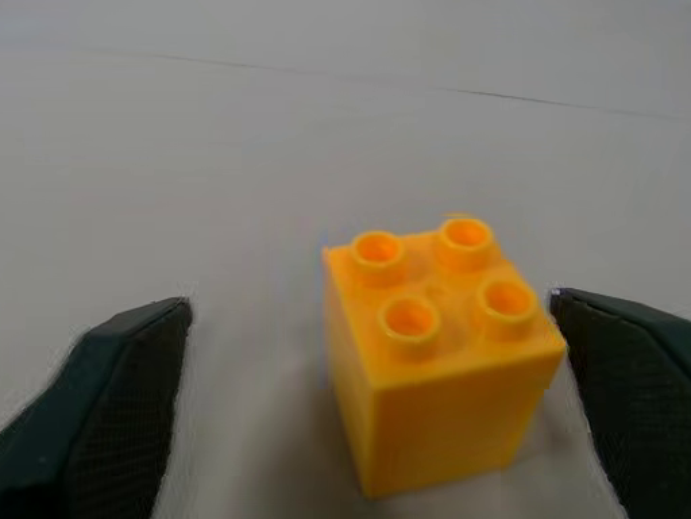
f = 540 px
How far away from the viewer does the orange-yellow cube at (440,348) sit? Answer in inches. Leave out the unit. 3.1
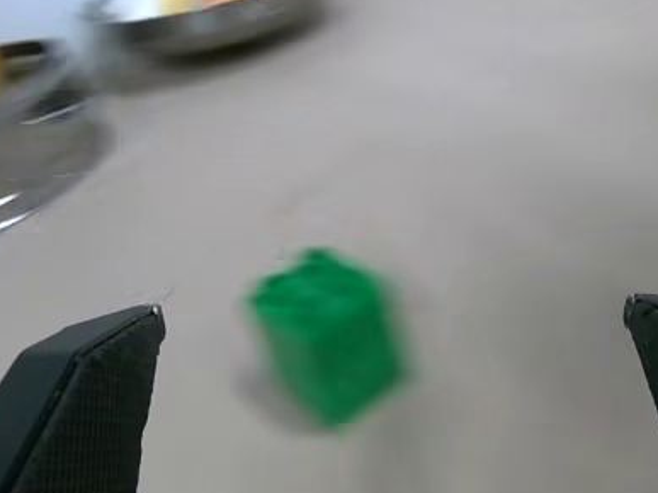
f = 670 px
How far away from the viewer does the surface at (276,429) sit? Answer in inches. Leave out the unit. 7.7
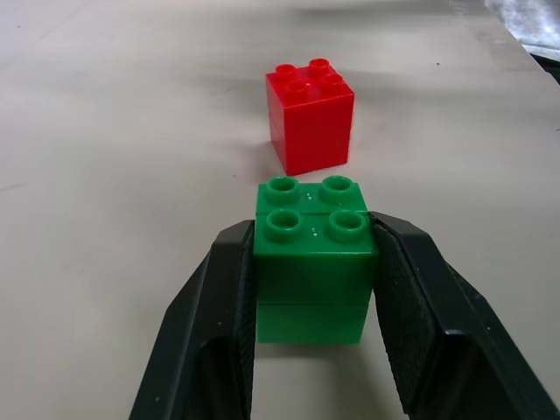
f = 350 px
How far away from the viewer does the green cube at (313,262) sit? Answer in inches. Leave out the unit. 3.3
